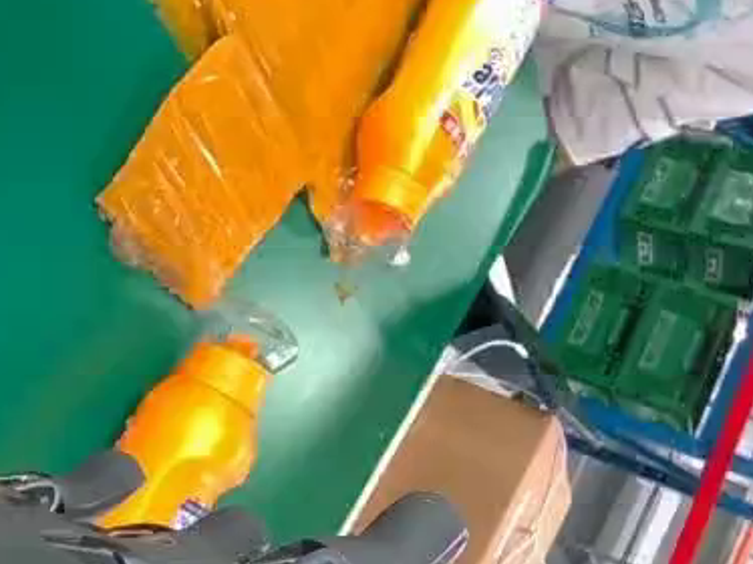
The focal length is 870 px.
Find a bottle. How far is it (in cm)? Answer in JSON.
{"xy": [454, 49], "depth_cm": 56.1}
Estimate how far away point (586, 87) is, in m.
0.805
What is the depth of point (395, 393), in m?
0.785
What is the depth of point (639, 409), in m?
2.421
